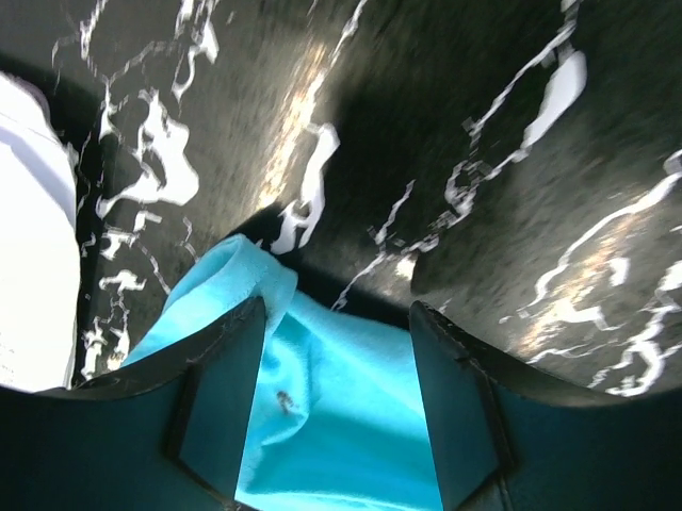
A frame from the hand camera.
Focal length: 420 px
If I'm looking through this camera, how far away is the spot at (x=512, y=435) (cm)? 6.6cm
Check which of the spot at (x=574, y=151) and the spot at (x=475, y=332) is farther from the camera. the spot at (x=475, y=332)
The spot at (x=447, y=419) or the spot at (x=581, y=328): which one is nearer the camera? the spot at (x=447, y=419)
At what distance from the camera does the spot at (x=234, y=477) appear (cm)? 11.2cm
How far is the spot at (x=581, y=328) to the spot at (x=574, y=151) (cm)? 6.8cm
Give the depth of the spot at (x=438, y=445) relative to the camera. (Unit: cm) 11.4cm
